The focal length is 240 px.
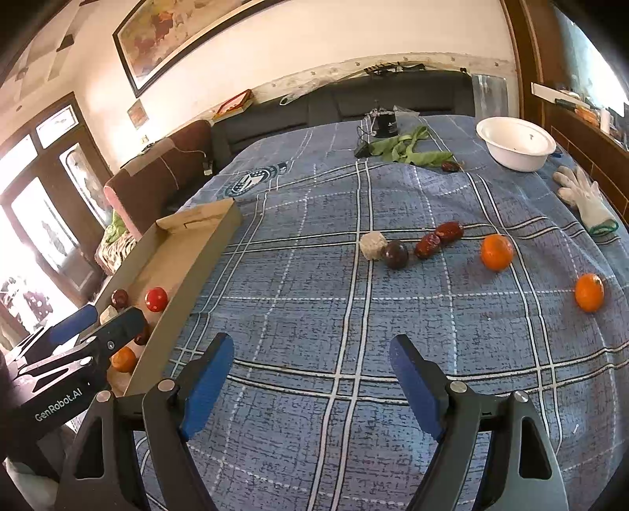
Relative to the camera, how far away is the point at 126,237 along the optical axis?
5.427ft

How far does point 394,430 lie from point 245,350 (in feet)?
0.435

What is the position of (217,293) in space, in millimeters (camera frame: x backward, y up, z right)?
(-251, -24, -102)

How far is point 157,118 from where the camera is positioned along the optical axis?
1628 millimetres

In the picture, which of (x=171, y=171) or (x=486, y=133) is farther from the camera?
(x=171, y=171)

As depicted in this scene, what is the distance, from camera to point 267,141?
2.082ft

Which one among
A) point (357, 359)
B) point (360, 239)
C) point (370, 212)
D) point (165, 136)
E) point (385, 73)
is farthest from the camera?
point (165, 136)

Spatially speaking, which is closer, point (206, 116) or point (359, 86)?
point (359, 86)

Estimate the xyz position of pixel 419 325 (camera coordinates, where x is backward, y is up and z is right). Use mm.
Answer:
(-162, -40, 80)

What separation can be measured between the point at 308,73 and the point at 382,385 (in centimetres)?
167.0

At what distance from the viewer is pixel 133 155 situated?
81.59 inches

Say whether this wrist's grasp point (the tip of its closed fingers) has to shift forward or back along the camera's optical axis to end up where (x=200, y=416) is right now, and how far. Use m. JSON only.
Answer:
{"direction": "back", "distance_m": 0.062}

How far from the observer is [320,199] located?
0.301 metres

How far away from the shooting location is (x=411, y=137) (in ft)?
1.274

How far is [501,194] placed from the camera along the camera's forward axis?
202 mm

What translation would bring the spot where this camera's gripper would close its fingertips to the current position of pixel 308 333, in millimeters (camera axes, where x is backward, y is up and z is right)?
(-57, -13, -3)

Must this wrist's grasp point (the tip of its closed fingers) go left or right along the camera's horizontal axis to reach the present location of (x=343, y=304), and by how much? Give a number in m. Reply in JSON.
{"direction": "right", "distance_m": 0.025}

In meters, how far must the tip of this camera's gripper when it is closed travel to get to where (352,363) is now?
0.049

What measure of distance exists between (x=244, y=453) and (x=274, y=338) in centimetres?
9.7

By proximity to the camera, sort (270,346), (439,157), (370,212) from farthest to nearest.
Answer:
1. (439,157)
2. (370,212)
3. (270,346)

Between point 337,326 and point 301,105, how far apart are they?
1.374 metres

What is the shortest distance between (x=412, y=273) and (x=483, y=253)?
69mm

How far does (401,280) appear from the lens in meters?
0.196

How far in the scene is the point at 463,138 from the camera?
1.173ft

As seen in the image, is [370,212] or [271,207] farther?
[271,207]

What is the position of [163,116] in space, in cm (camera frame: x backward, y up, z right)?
(-160.7, 146.1, -139.3)

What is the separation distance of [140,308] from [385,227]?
33.1 cm
